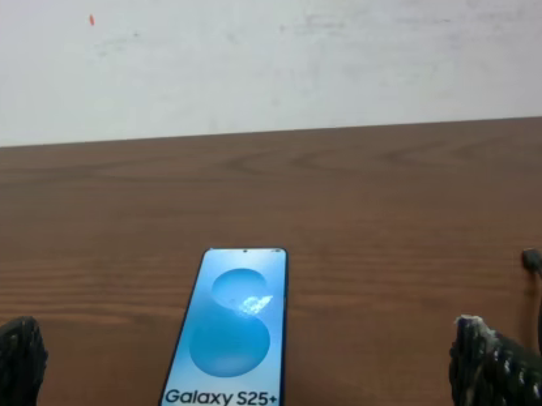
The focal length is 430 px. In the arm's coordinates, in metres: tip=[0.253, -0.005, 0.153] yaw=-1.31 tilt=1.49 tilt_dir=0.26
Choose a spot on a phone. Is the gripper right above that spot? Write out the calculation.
Phone: at (226, 336)
Where the gripper would land: below the image
Offset right in the image ~ -0.030 m
Offset up in the image ~ 0.141 m
Image right, in the arm's axes = (cos(yaw), sin(yaw)) = (cos(-1.31), sin(-1.31)) = (0.258, -0.966)
Image up, in the arm's axes = (-sin(yaw), cos(yaw)) = (0.966, 0.258)
Move = offset right * image right + offset up * image up = -0.030 * (0.258, -0.966) + 0.141 * (0.966, 0.258) = (0.128, 0.065) m
Goal = tip + move = (0.253, -0.005) + (0.128, 0.065) = (0.381, 0.060) m
Length of the move = sqrt(0.128**2 + 0.065**2) = 0.144 m
Lined up (within 0.02 m)? 0.144 >= 0.02, so no
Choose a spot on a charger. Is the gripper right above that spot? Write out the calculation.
Charger: at (532, 263)
Where the gripper would land: below the image
Offset right in the image ~ 0.219 m
Offset up in the image ~ 0.204 m
Image right, in the arm's axes = (cos(yaw), sin(yaw)) = (cos(-1.31), sin(-1.31)) = (0.258, -0.966)
Image up, in the arm's axes = (-sin(yaw), cos(yaw)) = (0.966, 0.258)
Move = offset right * image right + offset up * image up = 0.219 * (0.258, -0.966) + 0.204 * (0.966, 0.258) = (0.254, -0.159) m
Goal = tip + move = (0.253, -0.005) + (0.254, -0.159) = (0.507, -0.164) m
Length of the move = sqrt(0.254**2 + (-0.159)**2) = 0.300 m
Lined up (within 0.02 m)? 0.300 >= 0.02, so no
